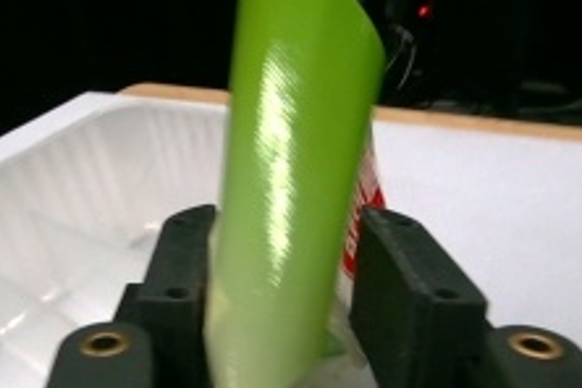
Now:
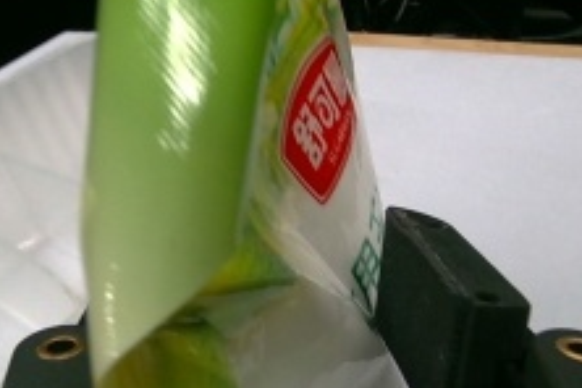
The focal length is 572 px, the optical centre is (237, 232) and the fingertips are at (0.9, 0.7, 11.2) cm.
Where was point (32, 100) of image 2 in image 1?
[62, 163]
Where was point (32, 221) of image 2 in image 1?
[54, 275]
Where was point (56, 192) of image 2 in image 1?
[79, 249]
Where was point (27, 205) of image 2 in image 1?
[51, 261]
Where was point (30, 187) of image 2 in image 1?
[54, 243]
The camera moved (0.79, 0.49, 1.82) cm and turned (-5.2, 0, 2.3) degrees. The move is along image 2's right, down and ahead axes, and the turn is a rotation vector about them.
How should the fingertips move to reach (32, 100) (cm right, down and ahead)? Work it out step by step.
In image 1: (62, 163)
Lens distortion: small
Without the rotation = (62, 163) rotated by (5.2, 0, -2.3) degrees = (56, 117)
Parallax in x = 56 - 32 = 24 px
Pixels from centre = 56 - 237 = -181 px
Depth = (focal length · move right - pixels from centre · move ahead) / parallax = (572 · 0.79 - (-181) · 1.82) / 24 = (451.88 - (-329.42)) / 24 = 781.3 / 24 = 32.6 cm
Right of the camera = (x - centre x) · depth / focal length = (32 - 237) · 32.6 / 572 = -11.7 cm
Down from the camera = (y - centre y) · depth / focal length = (100 - 232) · 32.6 / 572 = -7.5 cm
From the fingertips = (right, down, depth) - fingertips = (-11.7, -7.5, 32.6) - (0.9, 0.7, 11.2) = (-12.6, -8.2, 21.4) cm
Between the fingers? no
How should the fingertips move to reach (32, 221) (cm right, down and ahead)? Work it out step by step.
In image 1: (54, 275)
Lens distortion: small
Without the rotation = (54, 275) rotated by (5.2, 0, -2.3) degrees = (55, 230)
Parallax in x = 55 - 32 = 23 px
Pixels from centre = 55 - 237 = -182 px
Depth = (focal length · move right - pixels from centre · move ahead) / parallax = (572 · 0.79 - (-182) · 1.82) / 23 = (451.88 - (-331.24)) / 23 = 783.12 / 23 = 34.0 cm
Right of the camera = (x - centre x) · depth / focal length = (32 - 237) · 34.0 / 572 = -12.2 cm
Down from the camera = (y - centre y) · depth / focal length = (221 - 232) · 34.0 / 572 = -0.7 cm
From the fingertips = (right, down, depth) - fingertips = (-12.2, -0.7, 34.0) - (0.9, 0.7, 11.2) = (-13.1, -1.4, 22.8) cm
Between the fingers? no
